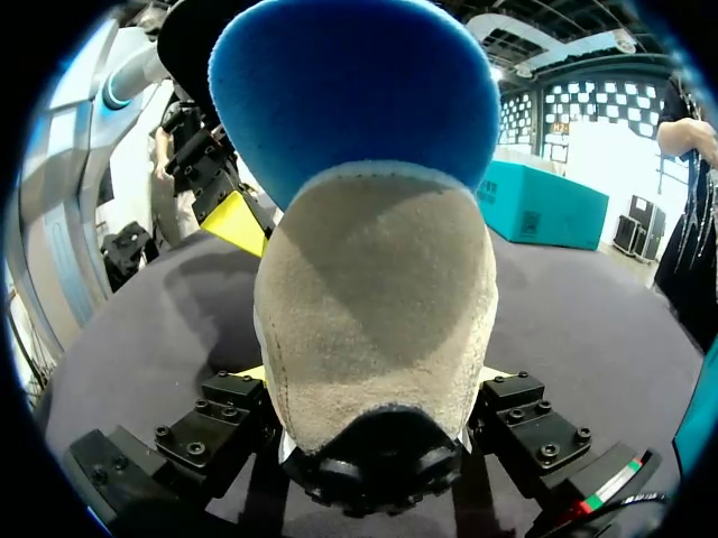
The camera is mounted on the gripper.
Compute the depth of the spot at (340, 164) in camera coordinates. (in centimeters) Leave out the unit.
5.3

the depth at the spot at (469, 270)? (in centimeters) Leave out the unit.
5.7

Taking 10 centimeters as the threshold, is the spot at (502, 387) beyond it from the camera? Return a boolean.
false

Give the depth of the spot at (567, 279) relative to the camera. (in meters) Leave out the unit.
0.258

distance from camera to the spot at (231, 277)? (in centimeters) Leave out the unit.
24.5

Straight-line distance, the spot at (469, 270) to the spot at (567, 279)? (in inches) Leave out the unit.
12.7

